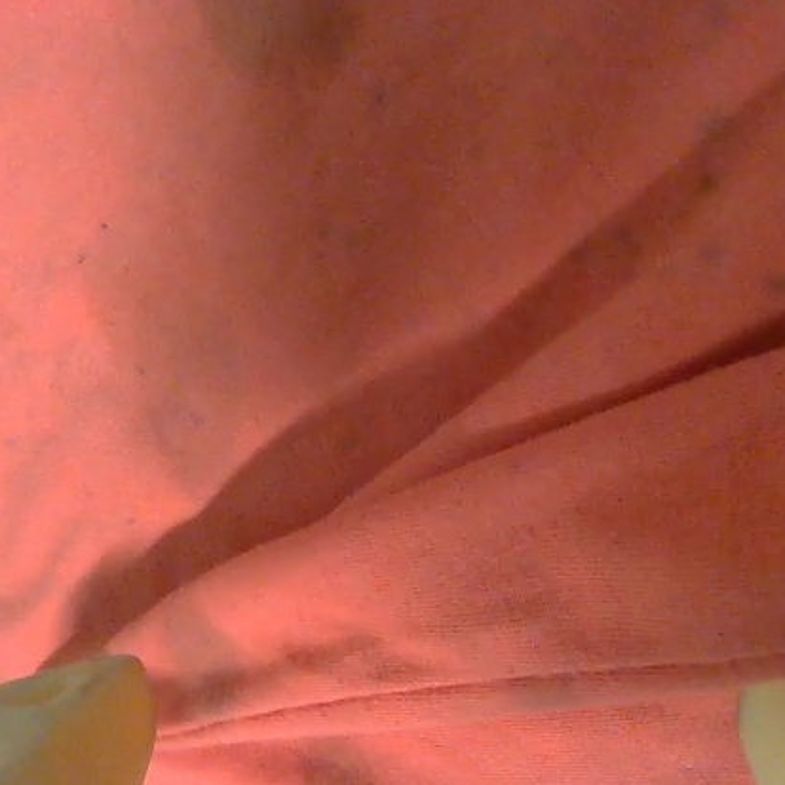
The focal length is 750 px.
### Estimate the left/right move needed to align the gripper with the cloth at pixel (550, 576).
In the left-right direction, the cloth at pixel (550, 576) is displaced from the claw by 0.012 m right.

